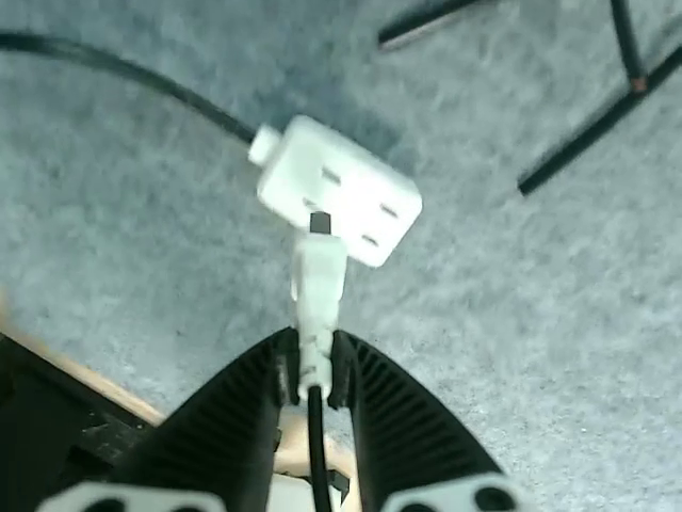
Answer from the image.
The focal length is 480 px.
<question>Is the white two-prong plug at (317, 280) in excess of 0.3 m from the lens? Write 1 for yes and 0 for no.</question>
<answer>0</answer>
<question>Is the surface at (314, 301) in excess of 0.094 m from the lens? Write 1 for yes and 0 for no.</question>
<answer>1</answer>
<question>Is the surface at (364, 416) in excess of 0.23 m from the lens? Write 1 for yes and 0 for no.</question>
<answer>0</answer>
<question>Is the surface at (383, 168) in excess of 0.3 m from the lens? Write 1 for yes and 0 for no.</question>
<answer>0</answer>
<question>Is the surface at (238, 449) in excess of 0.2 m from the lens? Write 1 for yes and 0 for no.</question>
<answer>0</answer>
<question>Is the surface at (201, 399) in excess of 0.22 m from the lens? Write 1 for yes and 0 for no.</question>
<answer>0</answer>
